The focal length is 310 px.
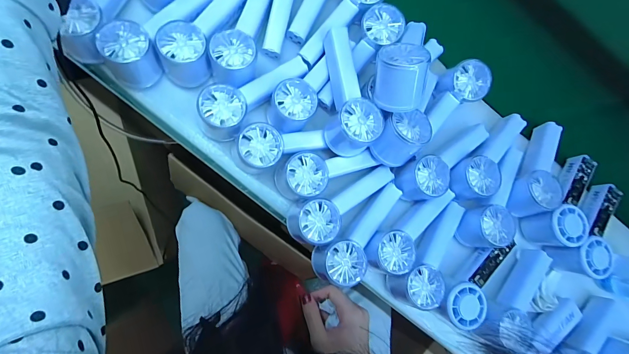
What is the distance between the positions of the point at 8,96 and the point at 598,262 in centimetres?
64.8

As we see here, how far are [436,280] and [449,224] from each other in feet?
0.261

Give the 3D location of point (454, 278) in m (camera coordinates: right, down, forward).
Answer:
(0.195, 0.141, 0.432)

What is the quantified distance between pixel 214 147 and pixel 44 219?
0.227 meters

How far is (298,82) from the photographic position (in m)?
0.377

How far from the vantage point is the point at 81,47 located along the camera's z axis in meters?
0.361

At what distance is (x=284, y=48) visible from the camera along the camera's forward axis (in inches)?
16.97

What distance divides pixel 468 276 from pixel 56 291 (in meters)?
0.434

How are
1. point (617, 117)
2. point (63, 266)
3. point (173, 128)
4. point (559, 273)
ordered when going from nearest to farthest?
point (63, 266)
point (173, 128)
point (559, 273)
point (617, 117)

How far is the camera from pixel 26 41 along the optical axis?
22.7 cm

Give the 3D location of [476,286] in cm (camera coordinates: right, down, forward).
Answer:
(20.8, 14.1, 39.7)

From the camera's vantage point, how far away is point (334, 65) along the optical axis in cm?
38.3

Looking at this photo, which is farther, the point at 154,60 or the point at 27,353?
the point at 154,60

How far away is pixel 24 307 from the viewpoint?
0.170 metres

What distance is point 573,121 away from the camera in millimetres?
716

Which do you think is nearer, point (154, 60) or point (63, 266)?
point (63, 266)

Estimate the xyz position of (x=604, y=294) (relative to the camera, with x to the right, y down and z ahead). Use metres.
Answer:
(0.450, 0.183, 0.480)

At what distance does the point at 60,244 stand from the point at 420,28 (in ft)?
1.448

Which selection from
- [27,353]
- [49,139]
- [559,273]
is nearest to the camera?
[27,353]

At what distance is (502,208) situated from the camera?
0.411 meters

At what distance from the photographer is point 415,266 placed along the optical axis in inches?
15.28

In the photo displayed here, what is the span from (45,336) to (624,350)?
0.658 m

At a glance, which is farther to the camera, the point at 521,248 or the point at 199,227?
the point at 199,227
